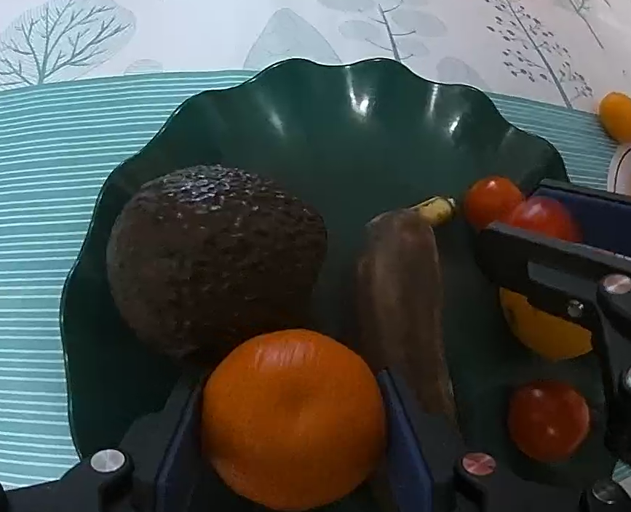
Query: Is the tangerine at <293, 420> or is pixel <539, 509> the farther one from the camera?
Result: The tangerine at <293, 420>
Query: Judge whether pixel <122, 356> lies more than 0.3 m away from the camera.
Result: No
